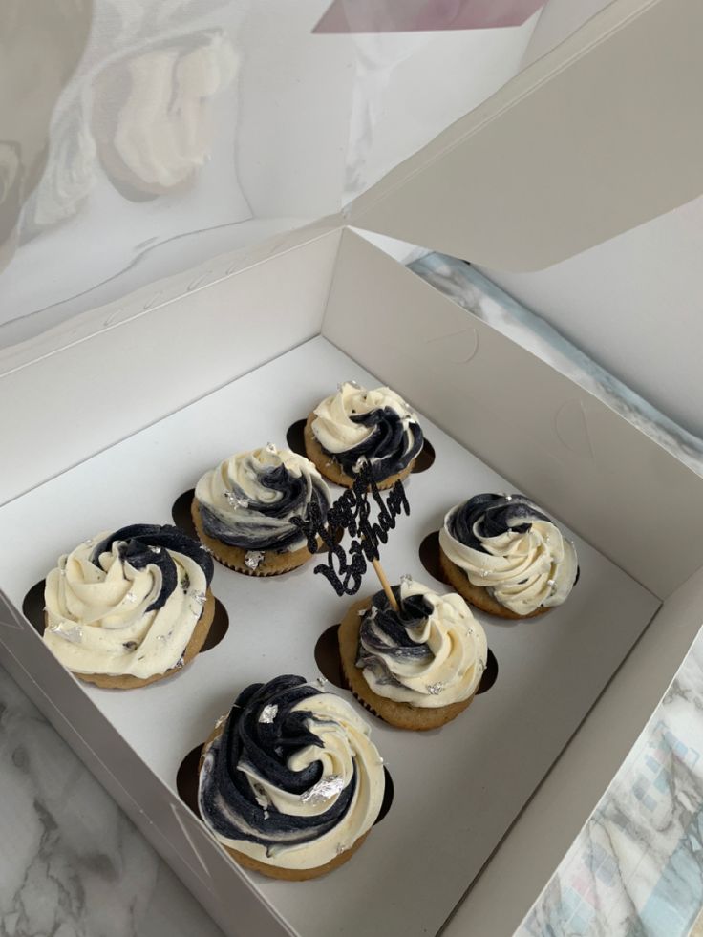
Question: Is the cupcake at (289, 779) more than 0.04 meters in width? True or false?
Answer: True

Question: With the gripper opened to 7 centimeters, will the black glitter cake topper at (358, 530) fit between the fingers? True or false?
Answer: True

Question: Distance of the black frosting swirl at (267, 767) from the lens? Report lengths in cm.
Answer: Approximately 46.4 centimeters.

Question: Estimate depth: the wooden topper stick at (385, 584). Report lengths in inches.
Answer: About 20.0 inches.

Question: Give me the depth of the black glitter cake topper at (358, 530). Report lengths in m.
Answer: I'd estimate 0.499 meters.

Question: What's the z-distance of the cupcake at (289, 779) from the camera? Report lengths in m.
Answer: Maybe 0.463 meters.

